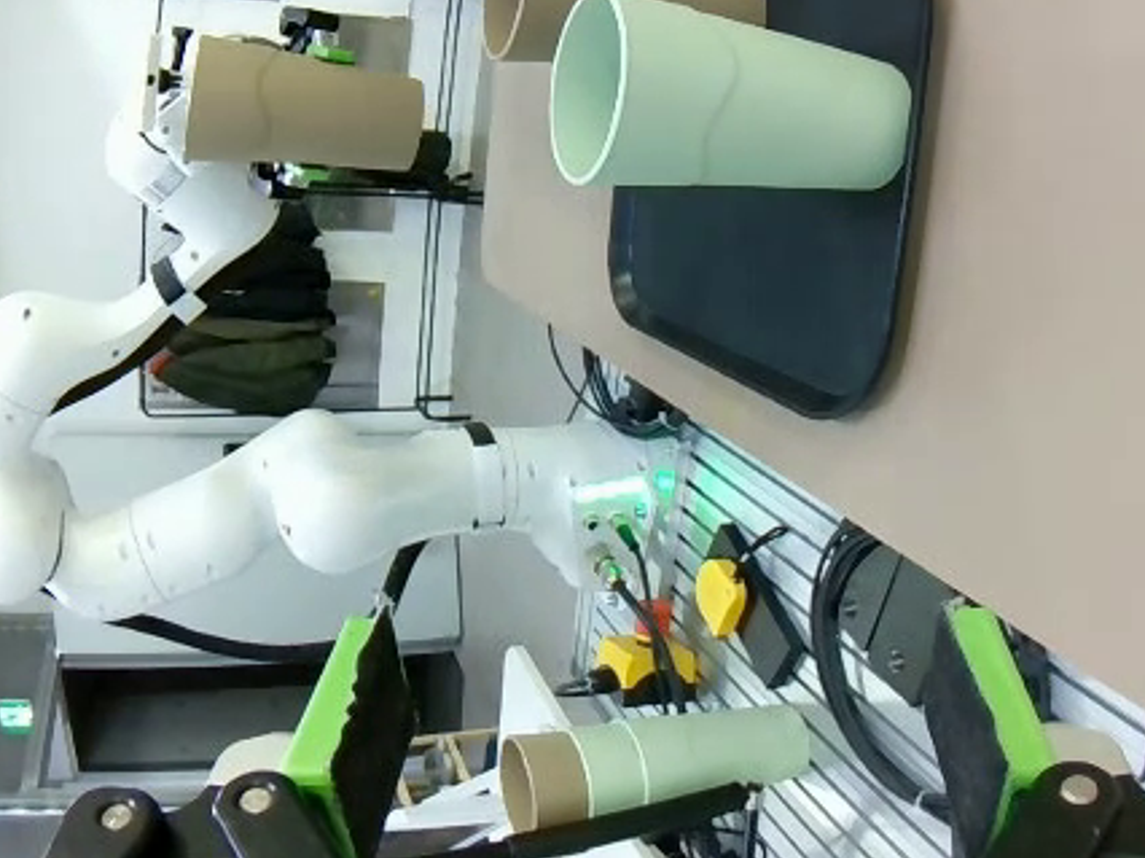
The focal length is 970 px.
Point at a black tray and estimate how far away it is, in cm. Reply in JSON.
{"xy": [772, 283], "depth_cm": 56.7}
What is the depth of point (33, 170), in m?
3.644
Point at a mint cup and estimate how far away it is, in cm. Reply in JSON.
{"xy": [675, 95], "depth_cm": 38.3}
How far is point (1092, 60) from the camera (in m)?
0.352
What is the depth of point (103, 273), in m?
3.862
